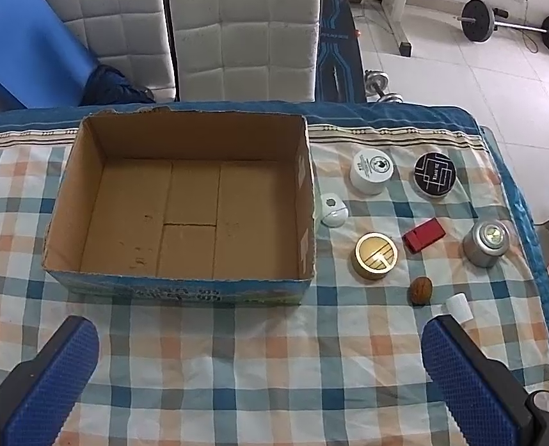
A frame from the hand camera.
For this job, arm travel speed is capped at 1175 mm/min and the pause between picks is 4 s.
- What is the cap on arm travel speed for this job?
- 1175 mm/min
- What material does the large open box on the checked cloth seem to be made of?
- Cardboard
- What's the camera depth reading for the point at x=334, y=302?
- approximately 522 millimeters
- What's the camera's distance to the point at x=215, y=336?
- approximately 488 millimeters
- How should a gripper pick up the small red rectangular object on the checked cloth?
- Gently, across its narrow sides
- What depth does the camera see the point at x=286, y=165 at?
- approximately 617 millimeters
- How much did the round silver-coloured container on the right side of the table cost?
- The photo can't show what the silver-coloured container cost.
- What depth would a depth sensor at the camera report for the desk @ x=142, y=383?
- approximately 452 millimeters
